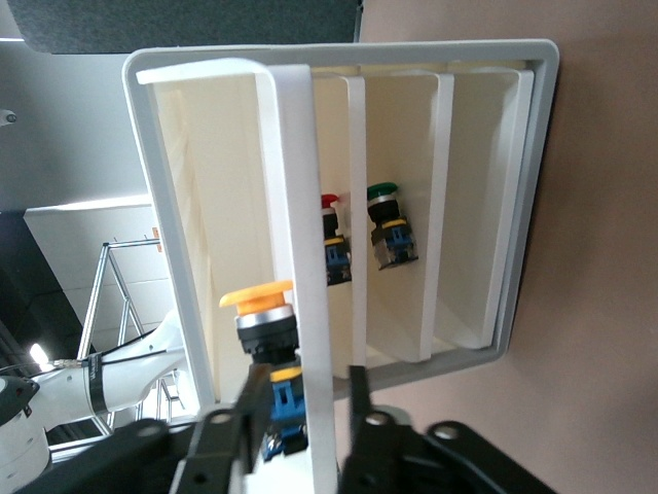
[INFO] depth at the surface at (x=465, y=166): 36.5 centimeters
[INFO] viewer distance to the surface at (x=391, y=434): 11.1 centimeters
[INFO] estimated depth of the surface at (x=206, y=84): 27.9 centimeters
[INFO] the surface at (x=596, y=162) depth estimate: 27.2 centimeters
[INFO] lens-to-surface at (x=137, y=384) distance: 61.7 centimeters
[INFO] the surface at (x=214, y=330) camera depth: 32.4 centimeters
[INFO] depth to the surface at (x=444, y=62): 26.1 centimeters
